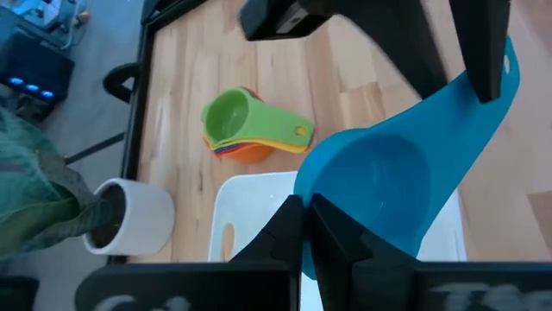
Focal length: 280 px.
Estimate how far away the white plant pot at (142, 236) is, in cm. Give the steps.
Real span ≈ 9.5 cm
Edges: (122, 254), (140, 182)
Span in the image = √((140 − 122)² + (254 − 182)²) = 74 px
Depth = focal length × real span / span in the image = 280 × 9.5 / 74 = 35.9 cm
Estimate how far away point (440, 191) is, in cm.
12.7
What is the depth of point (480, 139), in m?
0.124
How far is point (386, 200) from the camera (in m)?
0.131
